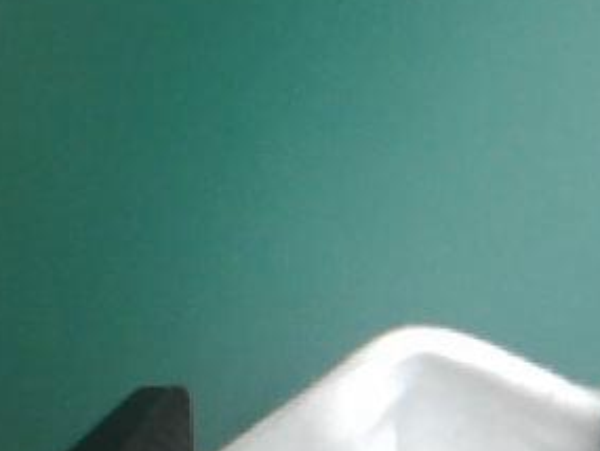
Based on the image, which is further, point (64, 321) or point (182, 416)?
point (64, 321)

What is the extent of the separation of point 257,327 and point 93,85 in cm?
5.2

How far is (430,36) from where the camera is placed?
17.4 centimetres

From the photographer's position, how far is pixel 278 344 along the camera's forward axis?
6.40 inches

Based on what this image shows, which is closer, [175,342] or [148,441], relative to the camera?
[148,441]

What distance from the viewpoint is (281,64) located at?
17.6 centimetres

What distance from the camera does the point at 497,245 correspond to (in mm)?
162

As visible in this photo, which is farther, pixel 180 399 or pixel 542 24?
pixel 542 24

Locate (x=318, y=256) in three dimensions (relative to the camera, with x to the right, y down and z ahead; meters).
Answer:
(0.003, 0.005, 0.166)

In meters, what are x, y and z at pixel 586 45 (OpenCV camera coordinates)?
(0.048, -0.030, 0.170)

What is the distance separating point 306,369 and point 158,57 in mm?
60

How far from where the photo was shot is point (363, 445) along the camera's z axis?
0.134 m

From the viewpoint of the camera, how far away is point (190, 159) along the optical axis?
174 millimetres

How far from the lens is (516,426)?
133 mm

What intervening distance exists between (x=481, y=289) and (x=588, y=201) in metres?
0.022

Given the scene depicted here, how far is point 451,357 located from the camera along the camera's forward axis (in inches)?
5.33

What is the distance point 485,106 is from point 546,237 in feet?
0.080

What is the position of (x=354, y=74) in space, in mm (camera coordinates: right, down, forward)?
(9, -25, 174)

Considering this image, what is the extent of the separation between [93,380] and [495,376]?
0.214 ft

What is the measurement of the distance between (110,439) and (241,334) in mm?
60

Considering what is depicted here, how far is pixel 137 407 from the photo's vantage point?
11.3 cm
